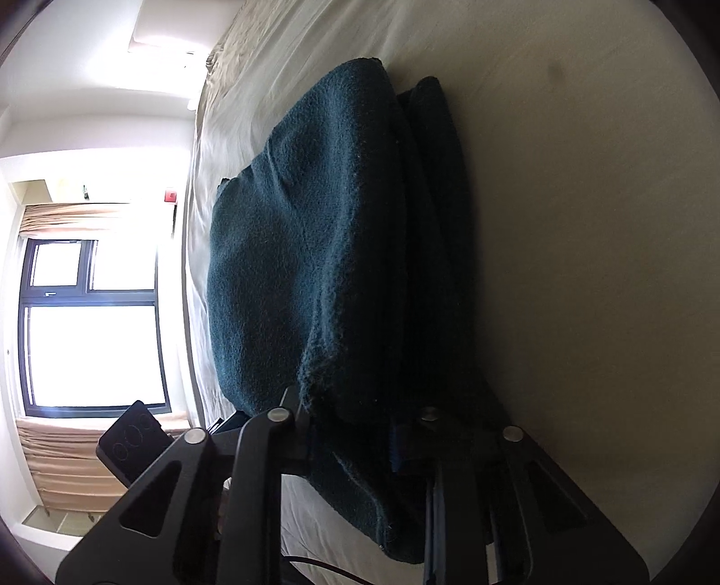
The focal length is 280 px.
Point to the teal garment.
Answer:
[314,248]

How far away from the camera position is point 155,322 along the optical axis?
1.956 meters

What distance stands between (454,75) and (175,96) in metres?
2.450

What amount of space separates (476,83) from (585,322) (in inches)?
5.11

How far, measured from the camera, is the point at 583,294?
8.1 centimetres

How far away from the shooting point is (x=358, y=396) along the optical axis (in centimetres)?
8.3

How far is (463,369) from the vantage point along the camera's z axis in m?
0.096

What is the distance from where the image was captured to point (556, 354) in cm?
8.9

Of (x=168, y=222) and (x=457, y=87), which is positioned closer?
(x=457, y=87)

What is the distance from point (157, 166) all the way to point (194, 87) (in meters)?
0.726

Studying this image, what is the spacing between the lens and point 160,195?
6.722 feet

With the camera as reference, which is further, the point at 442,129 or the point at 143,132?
the point at 143,132

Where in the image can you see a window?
(94,324)

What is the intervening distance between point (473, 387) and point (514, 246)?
2.44 inches

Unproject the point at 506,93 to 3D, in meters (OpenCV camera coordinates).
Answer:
(0.078, -0.098, 0.097)

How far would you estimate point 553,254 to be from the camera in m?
0.091

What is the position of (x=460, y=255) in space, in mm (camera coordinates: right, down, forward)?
(47, -14, 111)

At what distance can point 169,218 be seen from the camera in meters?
2.149

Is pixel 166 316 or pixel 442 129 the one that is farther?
pixel 166 316
